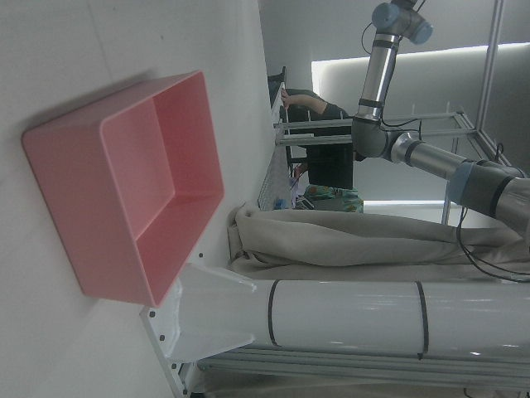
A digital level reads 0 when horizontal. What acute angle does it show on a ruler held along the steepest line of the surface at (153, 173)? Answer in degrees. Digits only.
1
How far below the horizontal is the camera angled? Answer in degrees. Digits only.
12
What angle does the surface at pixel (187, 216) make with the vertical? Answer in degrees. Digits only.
0
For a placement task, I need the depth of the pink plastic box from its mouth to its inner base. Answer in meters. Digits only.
0.10
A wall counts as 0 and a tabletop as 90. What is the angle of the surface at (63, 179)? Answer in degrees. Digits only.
4
